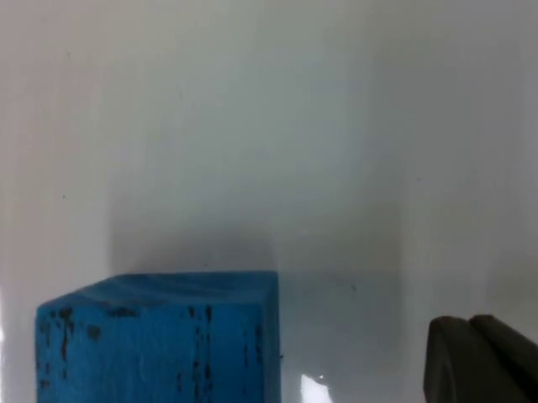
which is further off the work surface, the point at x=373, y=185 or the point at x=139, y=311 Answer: the point at x=139, y=311
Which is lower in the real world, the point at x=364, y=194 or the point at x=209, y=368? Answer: the point at x=364, y=194
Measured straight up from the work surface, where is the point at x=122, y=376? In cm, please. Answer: about 5.3 cm
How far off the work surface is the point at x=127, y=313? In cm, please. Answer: about 5.2 cm
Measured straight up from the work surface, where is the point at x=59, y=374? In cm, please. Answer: about 5.3 cm
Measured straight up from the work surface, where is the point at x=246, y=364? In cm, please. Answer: about 5.1 cm
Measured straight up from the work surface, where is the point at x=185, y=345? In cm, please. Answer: about 5.2 cm
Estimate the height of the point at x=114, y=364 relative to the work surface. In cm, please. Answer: about 5.3 cm
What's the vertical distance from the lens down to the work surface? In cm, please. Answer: about 16.1 cm
